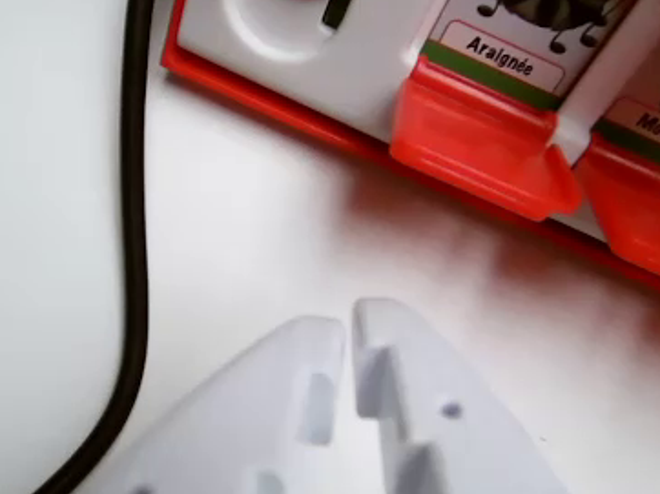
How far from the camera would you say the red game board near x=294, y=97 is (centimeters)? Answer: It's 11.4 centimeters away.
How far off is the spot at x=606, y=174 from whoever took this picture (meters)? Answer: The camera is 0.108 meters from the spot at x=606, y=174.
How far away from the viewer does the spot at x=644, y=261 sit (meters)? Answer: Approximately 0.083 meters.
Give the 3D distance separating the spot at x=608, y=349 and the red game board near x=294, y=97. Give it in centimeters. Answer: About 7.8 centimeters.
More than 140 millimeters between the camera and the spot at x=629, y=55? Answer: no
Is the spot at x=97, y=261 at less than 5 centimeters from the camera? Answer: no
